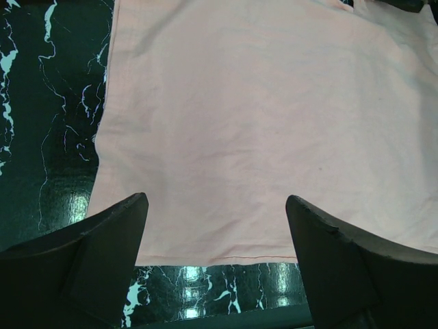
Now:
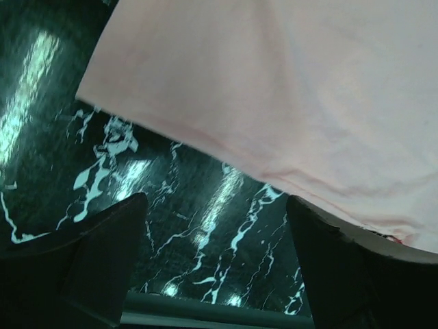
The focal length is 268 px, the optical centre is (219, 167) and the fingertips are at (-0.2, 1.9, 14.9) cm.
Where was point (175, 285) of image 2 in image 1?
[201, 306]
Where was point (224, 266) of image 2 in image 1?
[230, 279]
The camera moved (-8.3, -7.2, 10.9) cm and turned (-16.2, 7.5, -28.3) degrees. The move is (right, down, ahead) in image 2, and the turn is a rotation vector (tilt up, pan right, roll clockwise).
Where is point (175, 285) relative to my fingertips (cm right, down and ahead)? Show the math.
In image 1: (201, 306)
Lens distortion: small
Corrected for the turn = (201, 306) rotated by (16.2, -7.5, 28.3) degrees = (127, 194)
Disparity in y = 194 - 285 = -91 px
Pixels from centre = 194 - 167 = 27 px
Depth = (focal length · move down - pixels from centre · move ahead) / disparity = (268 · (-7.2) - 27 · 10.9) / (-91) = (-1929.6 - 294.3) / (-91) = -2223.9 / (-91) = 24.4 cm
Right of the camera ≈ -4.1 cm
Down from the camera ≈ 10.9 cm
From the fingertips = (right, down, depth) - fingertips = (-4.1, 10.9, 24.4) - (-0.2, 1.9, 14.9) = (-3.9, 9.0, 9.5) cm
Would the fingertips close on that exact spot? no
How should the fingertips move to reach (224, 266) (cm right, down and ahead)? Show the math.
In image 1: (230, 279)
Lens distortion: small
Corrected for the turn = (230, 279) rotated by (16.2, -7.5, 28.3) degrees = (163, 185)
Disparity in y = 185 - 266 = -81 px
Pixels from centre = 185 - 167 = 18 px
Depth = (focal length · move down - pixels from centre · move ahead) / disparity = (268 · (-7.2) - 18 · 10.9) / (-81) = (-1929.6 - 196.2) / (-81) = -2125.8 / (-81) = 26.2 cm
Right of the camera = (x - centre x) · depth / focal length = (224 - 219) · 26.2 / 268 = 0.5 cm
Down from the camera = (y - centre y) · depth / focal length = (266 - 167) · 26.2 / 268 = 9.7 cm
From the fingertips = (right, down, depth) - fingertips = (0.5, 9.7, 26.2) - (-0.2, 1.9, 14.9) = (0.7, 7.8, 11.3) cm
Would the fingertips close on that exact spot? no
